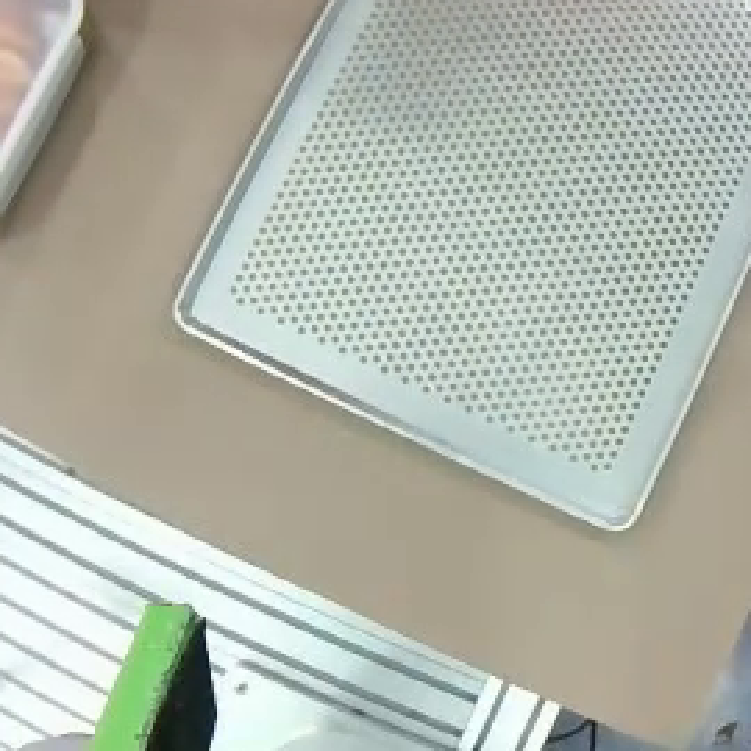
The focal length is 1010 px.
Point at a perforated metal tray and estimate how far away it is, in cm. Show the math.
Location: (490, 221)
Edge pixels: (306, 44), (750, 255)
Size in pixels = √((750 − 306)² + (255 − 44)²) = 492 px
Real size ≈ 30.9 cm
Distance from the camera = focal length × real size / size in pixels = 1010 × 30.9 / 492 = 63.4 cm
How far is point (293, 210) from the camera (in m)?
0.606
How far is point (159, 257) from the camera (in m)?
0.603
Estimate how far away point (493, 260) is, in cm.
60.9
